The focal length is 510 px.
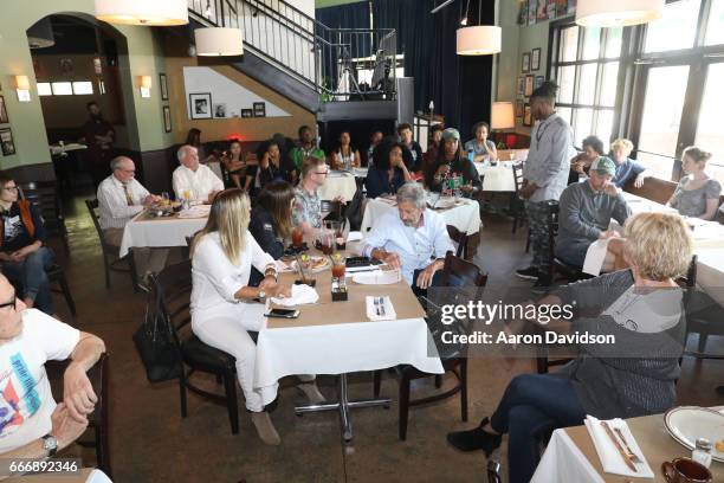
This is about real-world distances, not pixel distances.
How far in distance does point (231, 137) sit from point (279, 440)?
7999 millimetres

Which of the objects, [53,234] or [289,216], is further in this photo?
[53,234]

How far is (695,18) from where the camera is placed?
5.89m

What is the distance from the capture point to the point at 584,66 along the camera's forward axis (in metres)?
8.03

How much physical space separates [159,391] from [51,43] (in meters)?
8.34

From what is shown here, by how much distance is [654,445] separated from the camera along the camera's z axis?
1.60 metres

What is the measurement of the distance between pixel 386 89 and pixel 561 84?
299 cm

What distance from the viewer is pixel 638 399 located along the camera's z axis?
2.00 meters

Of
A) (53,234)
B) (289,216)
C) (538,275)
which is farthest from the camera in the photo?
(53,234)

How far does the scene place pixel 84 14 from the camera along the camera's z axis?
721 centimetres

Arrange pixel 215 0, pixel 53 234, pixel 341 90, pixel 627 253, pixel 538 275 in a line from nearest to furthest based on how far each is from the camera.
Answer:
pixel 627 253
pixel 538 275
pixel 53 234
pixel 215 0
pixel 341 90

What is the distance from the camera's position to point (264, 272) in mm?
2990

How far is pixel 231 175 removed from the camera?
7.37 meters

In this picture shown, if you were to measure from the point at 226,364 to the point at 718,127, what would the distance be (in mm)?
5903

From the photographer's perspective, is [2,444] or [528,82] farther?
[528,82]

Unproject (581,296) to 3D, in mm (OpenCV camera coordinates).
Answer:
(1007, 252, 2352)

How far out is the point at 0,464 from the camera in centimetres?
160

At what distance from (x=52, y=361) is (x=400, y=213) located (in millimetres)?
2076

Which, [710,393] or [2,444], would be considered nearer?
[2,444]

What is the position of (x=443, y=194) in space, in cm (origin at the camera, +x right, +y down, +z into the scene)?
(83, -48, 525)

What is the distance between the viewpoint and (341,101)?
873 cm

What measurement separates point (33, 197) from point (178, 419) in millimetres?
3649

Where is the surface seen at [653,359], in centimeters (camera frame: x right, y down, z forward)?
(112, 45, 196)
